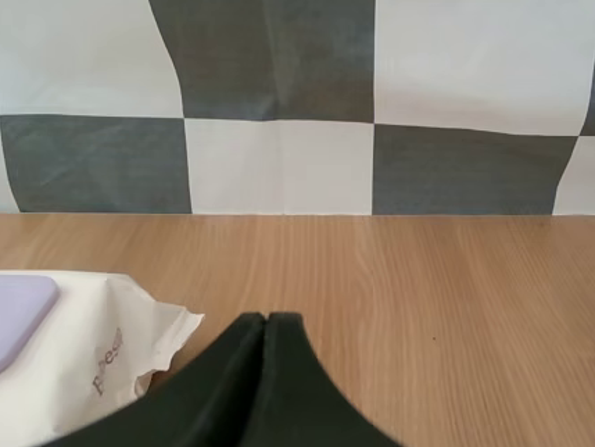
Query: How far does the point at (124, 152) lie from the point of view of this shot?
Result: approximately 0.456 metres
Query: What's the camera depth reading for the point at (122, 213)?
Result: approximately 0.474 metres
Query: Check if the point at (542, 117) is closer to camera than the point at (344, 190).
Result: yes
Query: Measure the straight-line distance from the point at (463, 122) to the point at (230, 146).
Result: approximately 0.187 metres
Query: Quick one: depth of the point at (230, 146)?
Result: approximately 0.443 metres
